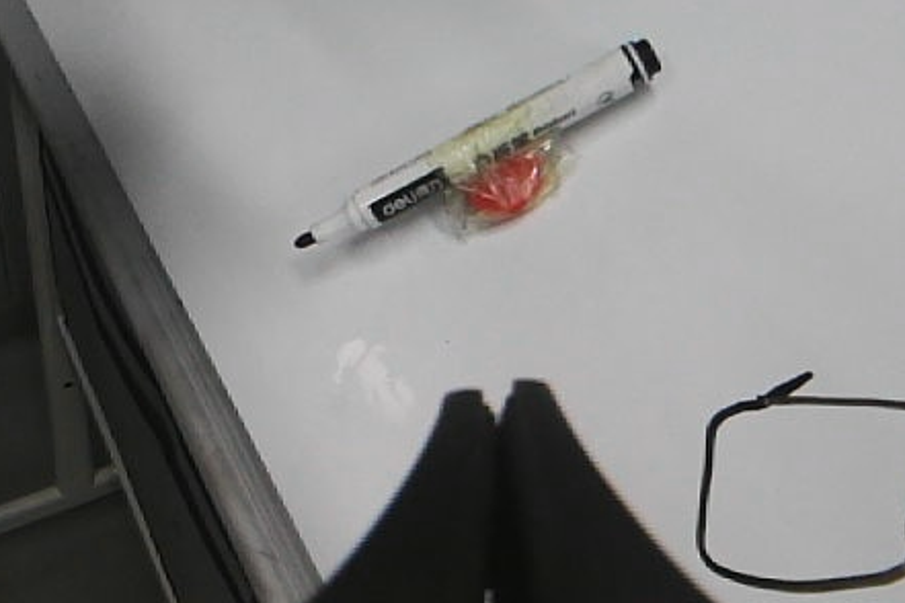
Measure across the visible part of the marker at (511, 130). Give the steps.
Actual size ≈ 14.5 cm
Edges: (294, 245), (655, 54)
Size in pixels = √((655 - 294)² + (245 - 54)²) = 408 px
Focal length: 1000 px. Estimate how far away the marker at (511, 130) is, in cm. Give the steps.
Depth = focal length · actual size / size in pixels = 1000 · 14.5 / 408 = 35.5 cm
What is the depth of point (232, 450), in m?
0.339
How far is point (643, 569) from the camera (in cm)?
7.6
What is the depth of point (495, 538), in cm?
9.0
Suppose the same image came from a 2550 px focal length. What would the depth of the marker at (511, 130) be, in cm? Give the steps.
Depth = focal length · actual size / size in pixels = 2550 · 14.5 / 408 = 90.6 cm
